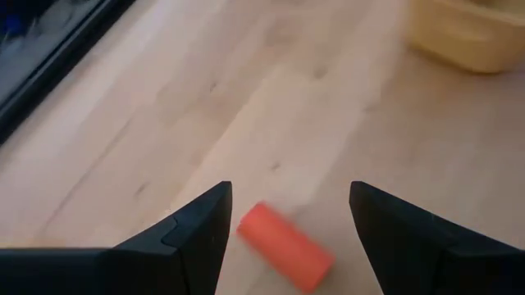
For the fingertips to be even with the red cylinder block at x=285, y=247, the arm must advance three centimetres.
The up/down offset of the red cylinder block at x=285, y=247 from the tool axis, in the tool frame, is five centimetres down.
